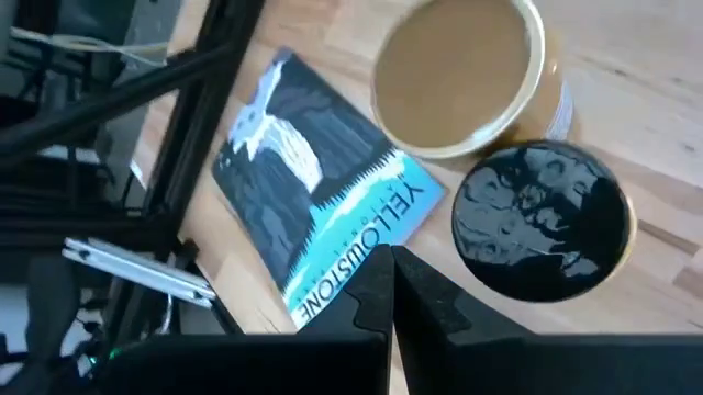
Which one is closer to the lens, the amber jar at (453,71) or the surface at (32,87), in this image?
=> The amber jar at (453,71).
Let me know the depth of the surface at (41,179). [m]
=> Approximately 2.261 m.
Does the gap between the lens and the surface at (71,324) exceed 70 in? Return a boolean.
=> False
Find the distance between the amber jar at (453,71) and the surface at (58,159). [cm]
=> Approximately 314.0 cm.
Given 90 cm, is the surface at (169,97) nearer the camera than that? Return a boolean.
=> True
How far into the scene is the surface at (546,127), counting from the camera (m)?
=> Approximately 0.111 m.
